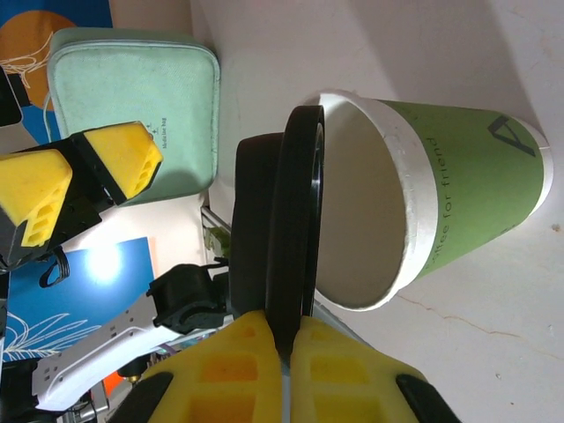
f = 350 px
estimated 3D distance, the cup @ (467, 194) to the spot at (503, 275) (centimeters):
10
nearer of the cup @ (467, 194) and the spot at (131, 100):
cup @ (467, 194)
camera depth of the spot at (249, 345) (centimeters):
8
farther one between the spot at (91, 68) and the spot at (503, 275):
spot at (91, 68)
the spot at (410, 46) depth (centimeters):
22
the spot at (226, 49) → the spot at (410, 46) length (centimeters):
35
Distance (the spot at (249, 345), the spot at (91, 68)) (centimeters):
48
